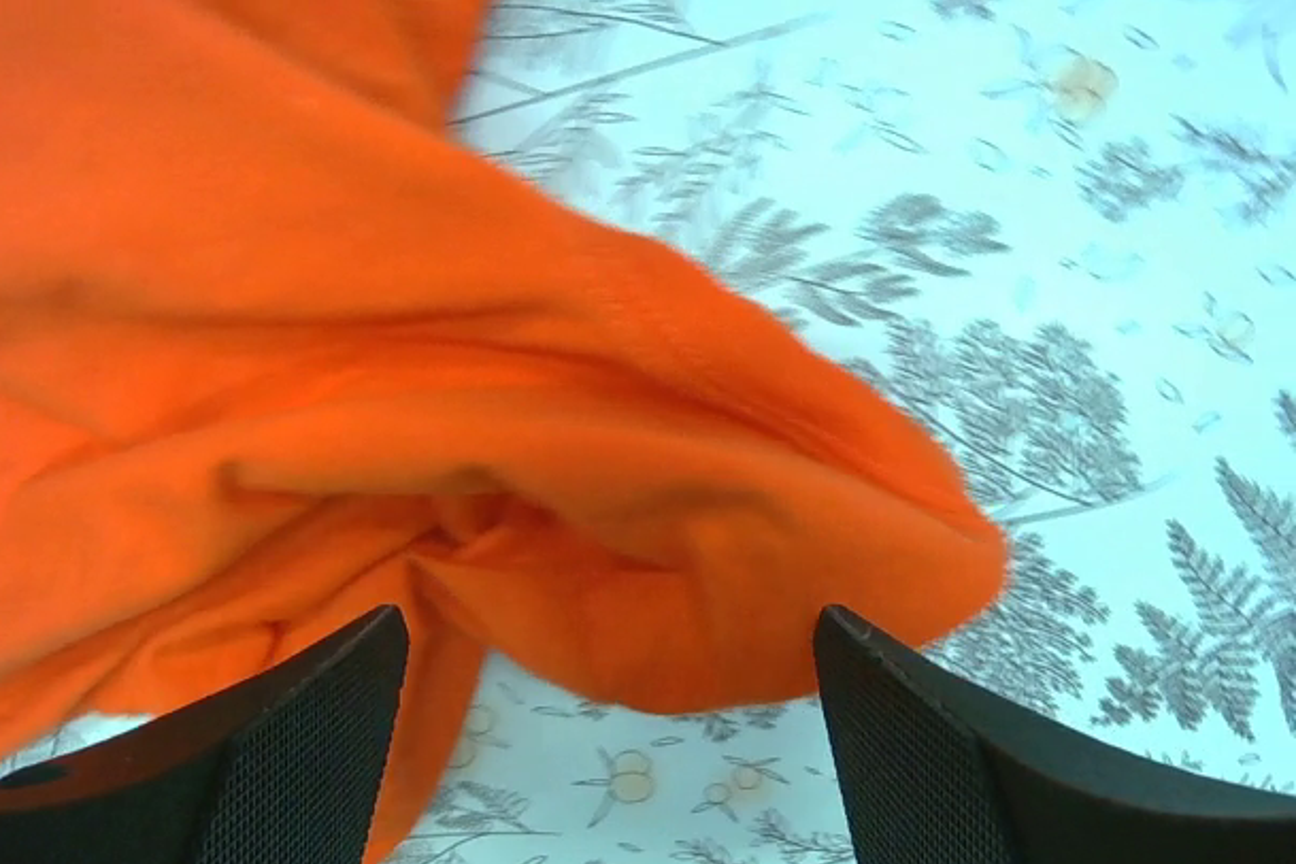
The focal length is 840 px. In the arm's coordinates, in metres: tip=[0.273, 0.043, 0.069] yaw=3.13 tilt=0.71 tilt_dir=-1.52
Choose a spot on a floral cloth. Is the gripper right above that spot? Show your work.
Floral cloth: pixel (1014, 205)
Where the gripper would land: (617, 587)
Offset right in the picture ≈ 0.088 m
Offset up in the picture ≈ 0.082 m
Picture right, in the arm's axes = (cos(yaw), sin(yaw)) = (cos(3.13), sin(3.13)) = (-1.000, 0.012)
Picture up, in the arm's axes = (-sin(yaw), cos(yaw)) = (-0.012, -1.000)
Move = offset right * picture right + offset up * picture up = 0.088 * (-1.000, 0.012) + 0.082 * (-0.012, -1.000) = (-0.089, -0.081) m
Target = tip + move = (0.273, 0.043) + (-0.089, -0.081) = (0.184, -0.038) m
Distance to move = sqrt((-0.089)^2 + (-0.081)^2) = 0.120 m
Lined up (within 0.02 m)? 0.120 >= 0.02, so no
